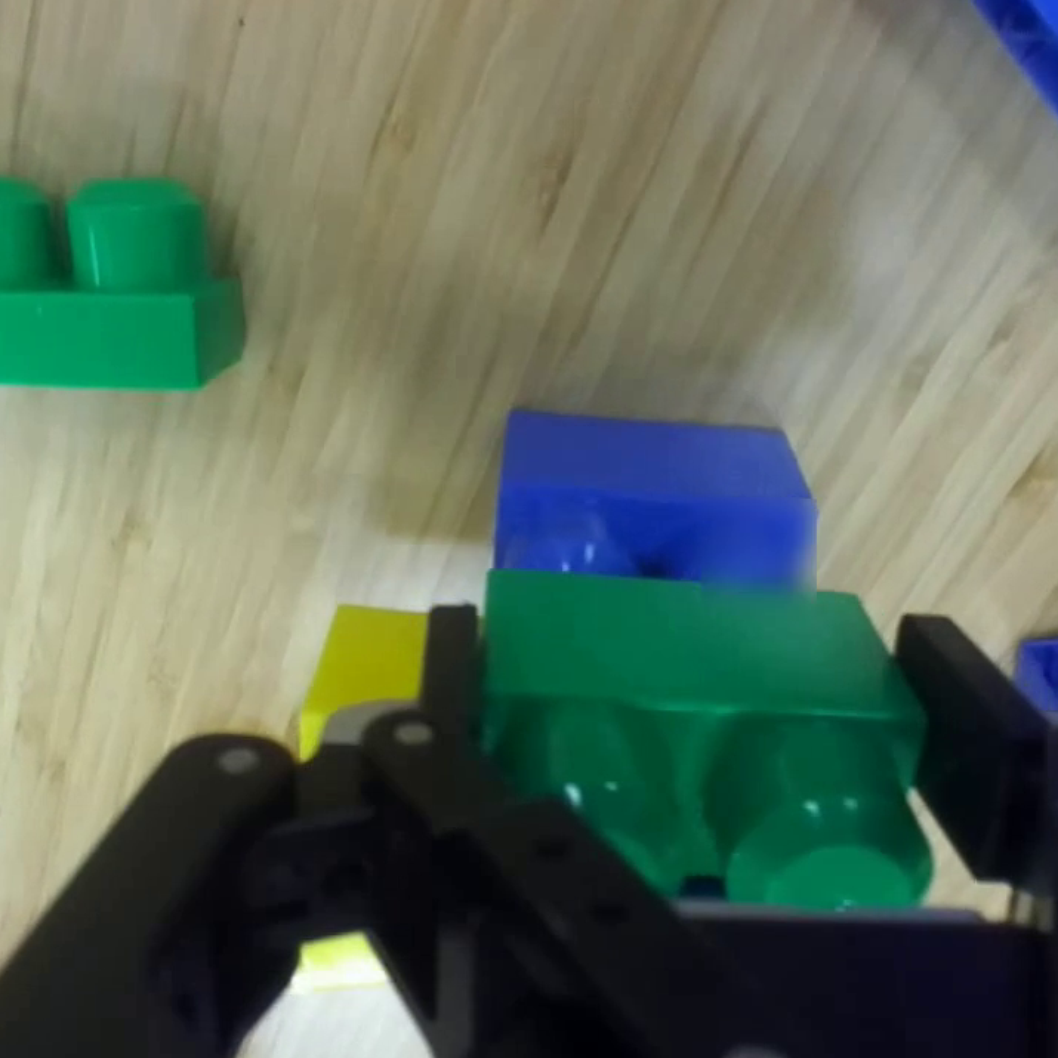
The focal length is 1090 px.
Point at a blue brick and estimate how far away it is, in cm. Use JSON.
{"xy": [671, 500], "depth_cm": 20.9}
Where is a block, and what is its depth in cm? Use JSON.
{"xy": [111, 320], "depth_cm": 20.4}
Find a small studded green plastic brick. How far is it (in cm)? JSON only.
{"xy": [703, 708], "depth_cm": 15.6}
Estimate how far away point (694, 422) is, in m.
0.246
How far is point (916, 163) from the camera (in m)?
0.217
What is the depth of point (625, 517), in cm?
21.1
